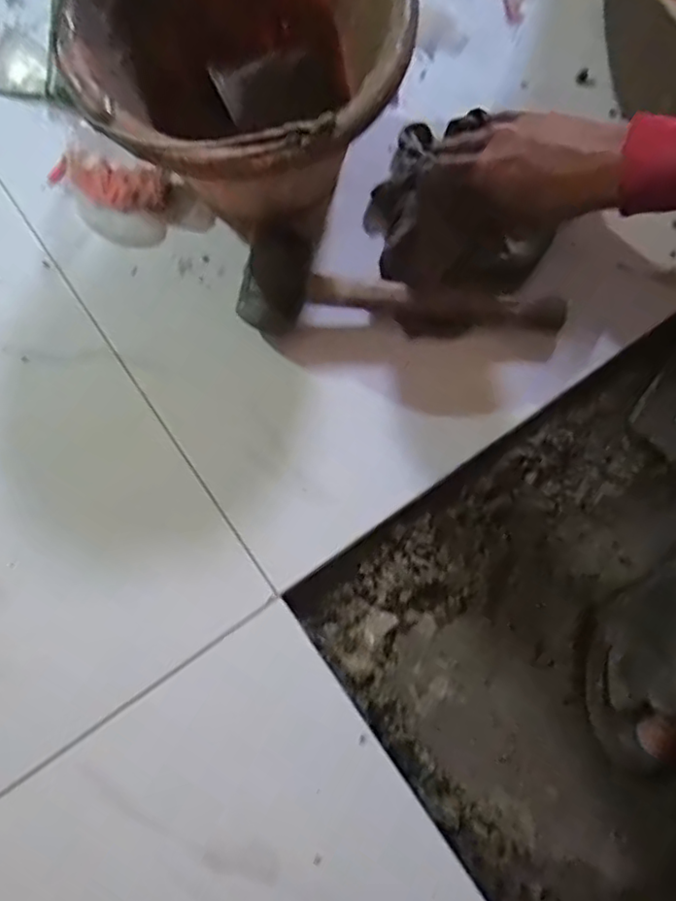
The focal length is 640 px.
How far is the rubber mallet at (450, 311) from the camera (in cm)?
53.8
